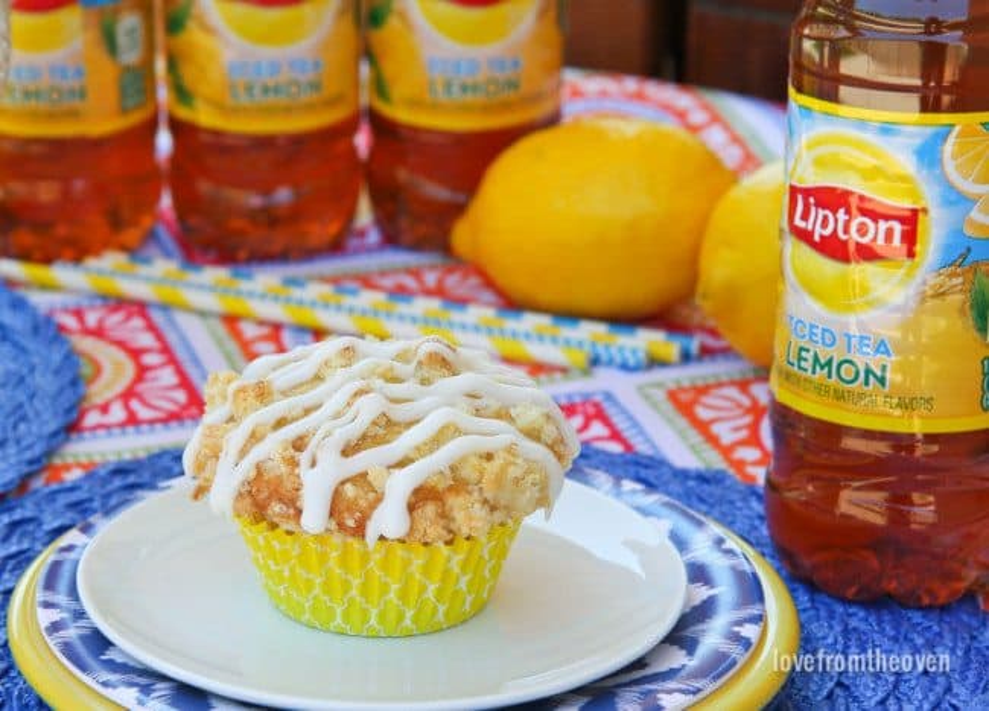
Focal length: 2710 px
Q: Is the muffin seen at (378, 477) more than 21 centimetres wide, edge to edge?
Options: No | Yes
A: No
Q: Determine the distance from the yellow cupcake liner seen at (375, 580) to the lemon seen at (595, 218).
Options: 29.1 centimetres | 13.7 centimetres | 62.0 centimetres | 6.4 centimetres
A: 29.1 centimetres
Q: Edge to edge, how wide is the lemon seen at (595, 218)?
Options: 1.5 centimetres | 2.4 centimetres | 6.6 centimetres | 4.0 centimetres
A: 6.6 centimetres
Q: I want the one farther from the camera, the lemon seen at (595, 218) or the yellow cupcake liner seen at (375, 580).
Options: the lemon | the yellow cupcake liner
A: the lemon
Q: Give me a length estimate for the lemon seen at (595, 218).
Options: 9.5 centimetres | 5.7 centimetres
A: 9.5 centimetres
